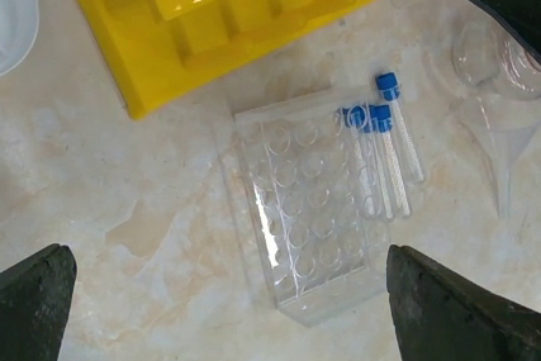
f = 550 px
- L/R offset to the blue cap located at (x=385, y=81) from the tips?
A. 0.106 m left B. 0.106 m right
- B
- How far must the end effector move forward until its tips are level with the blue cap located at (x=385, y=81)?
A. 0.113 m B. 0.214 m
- B
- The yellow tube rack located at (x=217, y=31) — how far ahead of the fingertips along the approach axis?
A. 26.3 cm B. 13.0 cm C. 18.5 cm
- C
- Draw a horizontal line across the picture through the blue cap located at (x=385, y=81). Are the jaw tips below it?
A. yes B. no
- A
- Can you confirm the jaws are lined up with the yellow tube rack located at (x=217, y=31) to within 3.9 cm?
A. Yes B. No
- B
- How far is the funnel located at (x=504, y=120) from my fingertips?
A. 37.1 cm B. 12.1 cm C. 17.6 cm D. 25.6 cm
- A
